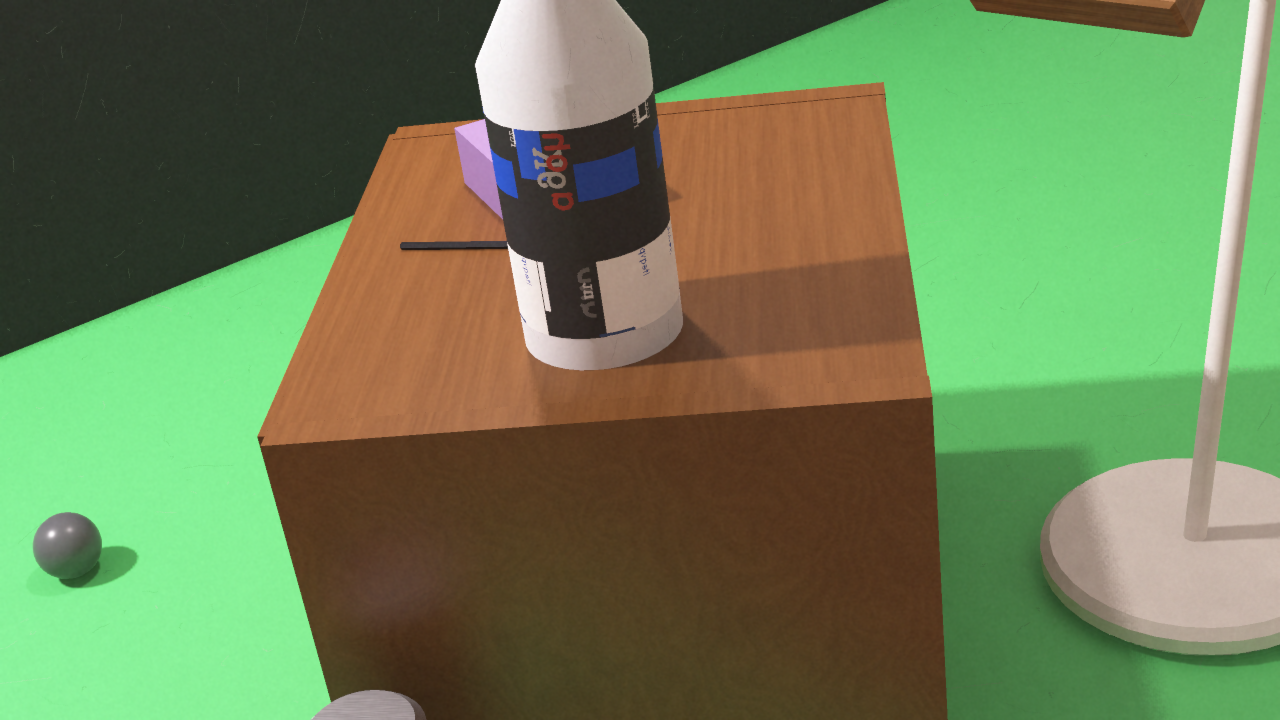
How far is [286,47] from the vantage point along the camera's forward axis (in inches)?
54.42

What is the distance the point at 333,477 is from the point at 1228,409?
0.60m

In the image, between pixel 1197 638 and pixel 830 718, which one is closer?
pixel 830 718

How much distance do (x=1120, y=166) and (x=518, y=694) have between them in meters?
0.79

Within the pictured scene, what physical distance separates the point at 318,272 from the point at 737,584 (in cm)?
73.2

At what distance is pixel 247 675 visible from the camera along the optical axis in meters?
0.97

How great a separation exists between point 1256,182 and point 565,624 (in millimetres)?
790

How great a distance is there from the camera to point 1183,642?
2.905ft

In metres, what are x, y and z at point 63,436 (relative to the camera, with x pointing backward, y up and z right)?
(-1.220, -0.052, -0.394)

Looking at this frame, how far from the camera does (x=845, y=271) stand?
0.78m

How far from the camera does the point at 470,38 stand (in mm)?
1478

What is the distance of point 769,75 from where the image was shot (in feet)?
5.32

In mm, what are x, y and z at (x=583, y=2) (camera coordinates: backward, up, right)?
(-673, 135, -21)

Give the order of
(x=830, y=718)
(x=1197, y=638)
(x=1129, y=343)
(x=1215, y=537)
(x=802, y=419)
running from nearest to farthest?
1. (x=802, y=419)
2. (x=830, y=718)
3. (x=1197, y=638)
4. (x=1215, y=537)
5. (x=1129, y=343)

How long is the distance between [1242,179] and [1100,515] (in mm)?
205

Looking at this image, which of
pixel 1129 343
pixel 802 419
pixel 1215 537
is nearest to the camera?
pixel 802 419

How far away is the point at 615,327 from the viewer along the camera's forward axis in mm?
724

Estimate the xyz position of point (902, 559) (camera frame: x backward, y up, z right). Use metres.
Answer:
(-0.724, -0.081, 0.107)

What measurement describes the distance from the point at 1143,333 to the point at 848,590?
19.83 inches

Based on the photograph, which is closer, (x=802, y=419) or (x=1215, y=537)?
(x=802, y=419)

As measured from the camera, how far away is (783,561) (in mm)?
728

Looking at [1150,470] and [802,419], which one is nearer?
[802,419]

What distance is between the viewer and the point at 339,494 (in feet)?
2.38
